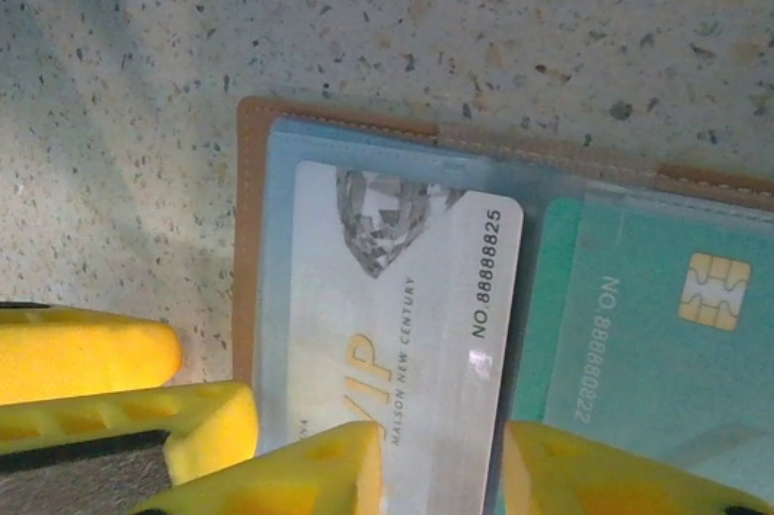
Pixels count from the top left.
[request] Is the teal credit card at <726, 352> to the left of the fingers? Format: JSON
[reply] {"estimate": false}
[request] In the wrist camera's frame, what's the left/right, up/down and forward/back translation from the teal credit card at <726, 352> to the white VIP credit card at <403, 265>? Report lengths in centimetres. Use signs: + is right and up and forward. Format: JSON
[reply] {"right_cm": -5.3, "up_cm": 1.3, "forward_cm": 2.9}
